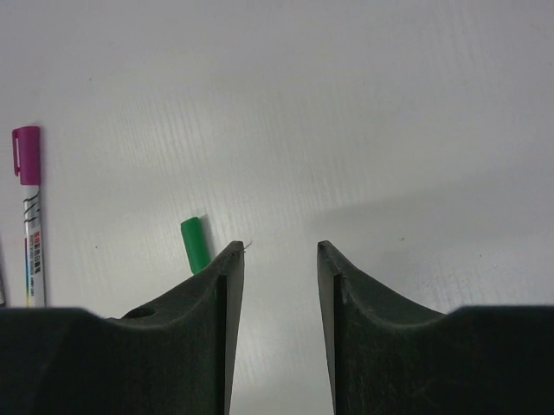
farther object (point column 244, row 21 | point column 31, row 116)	Point column 31, row 116
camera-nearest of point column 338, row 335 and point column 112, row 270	Point column 338, row 335
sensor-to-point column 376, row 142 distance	7.4 inches
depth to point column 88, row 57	9.0 inches
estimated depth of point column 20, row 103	9.6 inches
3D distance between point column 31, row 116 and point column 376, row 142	9.5 inches
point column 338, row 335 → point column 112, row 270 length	7.8 inches
